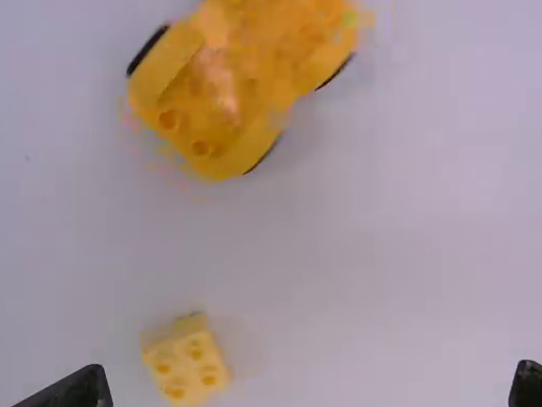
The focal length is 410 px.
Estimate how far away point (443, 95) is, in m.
0.216
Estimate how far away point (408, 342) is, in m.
0.263
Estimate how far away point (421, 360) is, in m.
0.272
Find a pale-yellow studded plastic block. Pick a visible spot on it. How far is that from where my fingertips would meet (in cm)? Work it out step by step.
Where the fingertips would meet: pixel (312, 386), depth ≈ 9.5 cm
Pale-yellow studded plastic block: pixel (186, 364), depth ≈ 19.8 cm
Forward = object depth − fingertip depth = 19.8 − 9.5 = 10.3 cm
Right of the fingertips ≈ -6.0 cm
Down from the fingertips ≈ 2.7 cm
Total distance = √(forward² + right² + down²) = √(10.3² + (-6.0)² + 2.7²) = 12.2 cm
